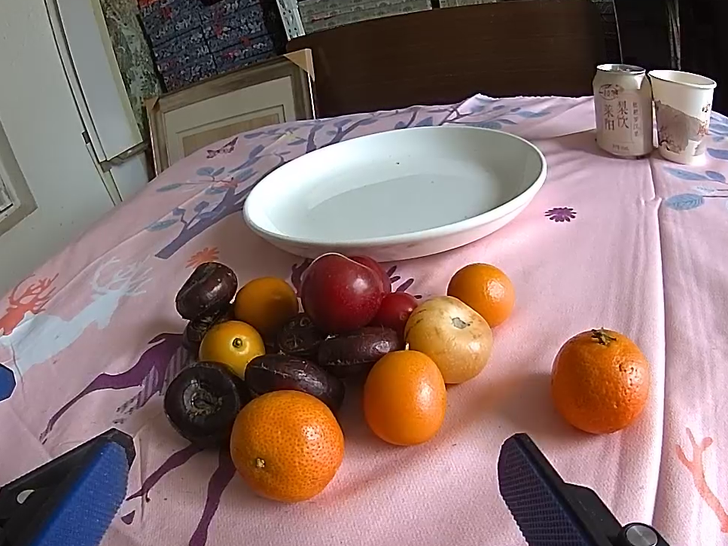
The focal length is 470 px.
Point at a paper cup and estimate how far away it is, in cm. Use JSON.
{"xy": [681, 117], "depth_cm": 30.5}
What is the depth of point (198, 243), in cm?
44.1
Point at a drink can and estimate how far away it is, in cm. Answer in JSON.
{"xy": [622, 111], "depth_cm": 34.7}
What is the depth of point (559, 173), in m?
0.38
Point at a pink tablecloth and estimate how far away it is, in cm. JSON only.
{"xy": [689, 324], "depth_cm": 19.1}
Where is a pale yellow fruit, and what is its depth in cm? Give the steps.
Pixel: (452, 339)
Endpoints: (416, 306), (484, 367)
Size in pixels = sqrt((484 - 416)^2 + (367 - 306)^2) = 91 px
Actual size ≈ 4.3 cm
Depth = focal length * actual size / size in pixels = 470 * 4.3 / 91 = 22.2 cm
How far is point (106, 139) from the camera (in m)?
1.44
